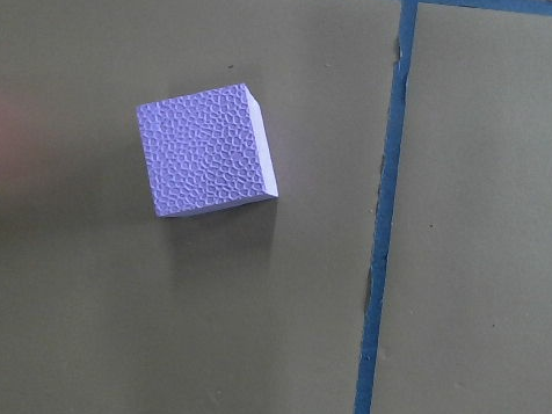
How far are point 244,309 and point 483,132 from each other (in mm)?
188

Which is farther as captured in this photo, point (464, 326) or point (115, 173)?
point (115, 173)

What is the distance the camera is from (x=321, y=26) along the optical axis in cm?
34.0

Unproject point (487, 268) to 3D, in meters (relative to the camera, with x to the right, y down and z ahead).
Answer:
(0.132, 0.039, 0.329)

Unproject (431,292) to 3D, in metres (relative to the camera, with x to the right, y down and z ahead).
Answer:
(0.098, 0.054, 0.332)

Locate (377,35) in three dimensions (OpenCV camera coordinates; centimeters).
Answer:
(6.5, -11.0, 33.7)

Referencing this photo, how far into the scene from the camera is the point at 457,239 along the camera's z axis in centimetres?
33.1

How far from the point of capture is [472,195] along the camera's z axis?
0.330m

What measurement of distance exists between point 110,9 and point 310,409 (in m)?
0.287

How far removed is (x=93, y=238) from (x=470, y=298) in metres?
0.242

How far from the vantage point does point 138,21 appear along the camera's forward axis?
0.352 metres

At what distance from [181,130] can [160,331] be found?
136 mm

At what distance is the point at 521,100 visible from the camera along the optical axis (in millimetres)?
328

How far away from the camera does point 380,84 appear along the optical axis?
336 mm

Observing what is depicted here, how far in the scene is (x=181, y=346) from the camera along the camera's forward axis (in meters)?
0.347

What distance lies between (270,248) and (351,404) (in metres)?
0.109

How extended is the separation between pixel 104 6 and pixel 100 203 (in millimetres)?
129

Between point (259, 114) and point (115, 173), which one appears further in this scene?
point (115, 173)

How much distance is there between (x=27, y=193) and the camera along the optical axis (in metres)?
0.358

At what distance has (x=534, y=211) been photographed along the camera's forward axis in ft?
1.072
